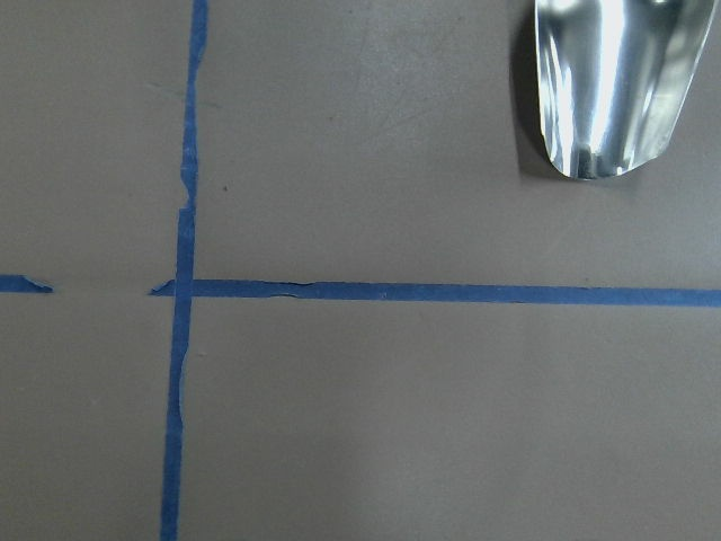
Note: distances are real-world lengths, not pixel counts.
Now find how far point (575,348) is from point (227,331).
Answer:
7.9 in
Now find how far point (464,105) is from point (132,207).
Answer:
8.0 in
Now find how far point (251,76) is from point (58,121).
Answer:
4.6 in
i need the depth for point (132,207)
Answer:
It's roughly 11.9 in from the lens.
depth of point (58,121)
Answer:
Depth: 12.0 in.
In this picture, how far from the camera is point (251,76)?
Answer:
Looks like 12.2 in.
